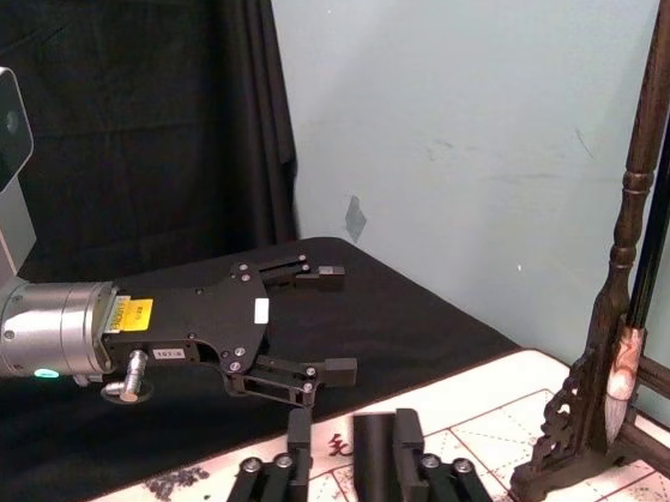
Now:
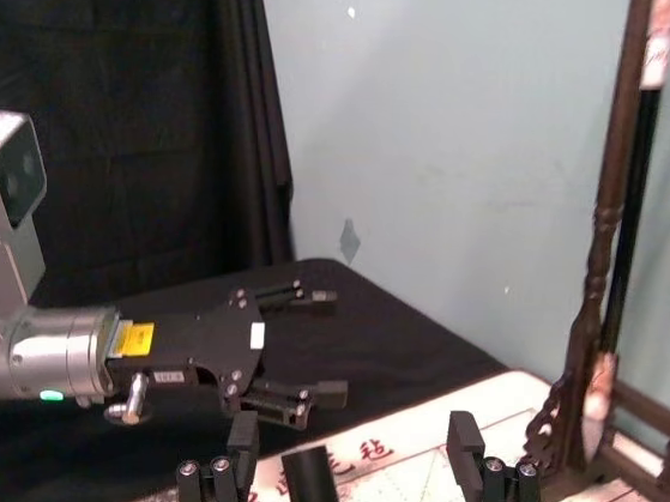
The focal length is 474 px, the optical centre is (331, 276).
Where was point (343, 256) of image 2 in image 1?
[349, 235]
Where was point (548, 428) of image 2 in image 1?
[567, 408]
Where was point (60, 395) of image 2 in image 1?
[56, 373]
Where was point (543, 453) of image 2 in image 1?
[562, 434]
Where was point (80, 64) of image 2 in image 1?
[77, 35]
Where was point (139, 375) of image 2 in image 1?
[138, 352]
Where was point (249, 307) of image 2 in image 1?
[253, 281]
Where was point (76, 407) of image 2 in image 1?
[74, 386]
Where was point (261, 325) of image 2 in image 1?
[266, 300]
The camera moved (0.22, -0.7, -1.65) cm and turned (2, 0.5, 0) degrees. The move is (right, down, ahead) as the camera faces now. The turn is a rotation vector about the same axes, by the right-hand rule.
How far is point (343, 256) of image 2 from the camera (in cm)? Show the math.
Match in image 1: (349, 235)
Lens distortion: small
Without the rotation = (349, 235) rotated by (-2, -0.5, 0) degrees = (345, 252)
Disparity in y = 252 − 256 = -4 px, too small to triangulate
Depth by eye ≈ 79.8 cm
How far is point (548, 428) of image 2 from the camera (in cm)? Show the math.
Match in image 1: (567, 408)
Lens distortion: small
Without the rotation = (567, 408) rotated by (-2, -0.5, 0) degrees = (564, 425)
Disparity in x = 564 − 548 = 16 px
Pixels from centre = 564 − 331 = 233 px
Depth = (focal length × move right − pixels from centre × move ahead) / disparity = (474 × 0.22 − 233 × (-1.65)) / 16 = (104.28 − (-384.45)) / 16 = 488.73 / 16 = 30.5 cm
